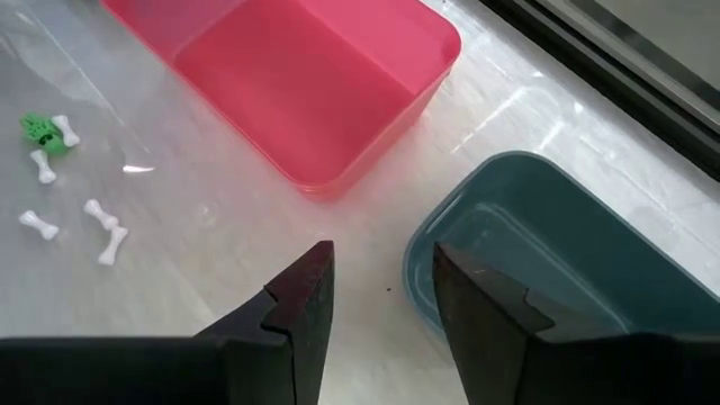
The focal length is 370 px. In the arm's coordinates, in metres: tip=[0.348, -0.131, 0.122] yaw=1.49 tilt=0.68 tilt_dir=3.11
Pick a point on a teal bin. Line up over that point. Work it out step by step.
Teal bin: pixel (551, 259)
Spot straight below the gripper: (383, 293)
Error right in the image ≈ 0.106 m
Error up in the image ≈ 0.021 m
Image right, in the arm's axes = (cos(yaw), sin(yaw)) = (cos(1.49), sin(1.49)) = (0.081, 0.997)
Image up, in the arm's axes = (-sin(yaw), cos(yaw)) = (-0.997, 0.081)
Move = error right × image right + error up × image up = 0.106 × (0.081, 0.997) + 0.021 × (-0.997, 0.081) = (-0.012, 0.107) m
Target = tip + move = (0.348, -0.131) + (-0.012, 0.107) = (0.336, -0.024) m
Distance to move = √((-0.012)² + 0.107²) = 0.108 m
Lined up before the move (within 0.02 m)? 0.108 ≥ 0.02, so no
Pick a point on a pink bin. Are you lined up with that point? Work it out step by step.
Pink bin: pixel (305, 79)
Spot straight below the gripper: (383, 293)
Error right in the image ≈ -0.054 m
Error up in the image ≈ 0.150 m
Image right, in the arm's axes = (cos(yaw), sin(yaw)) = (cos(1.49), sin(1.49)) = (0.081, 0.997)
Image up, in the arm's axes = (-sin(yaw), cos(yaw)) = (-0.997, 0.081)
Move = error right × image right + error up × image up = -0.054 × (0.081, 0.997) + 0.150 × (-0.997, 0.081) = (-0.154, -0.042) m
Target = tip + move = (0.348, -0.131) + (-0.154, -0.042) = (0.194, -0.173) m
Distance to move = √((-0.154)² + (-0.042)²) = 0.160 m
Lined up (within 0.02 m)? 0.160 ≥ 0.02, so no
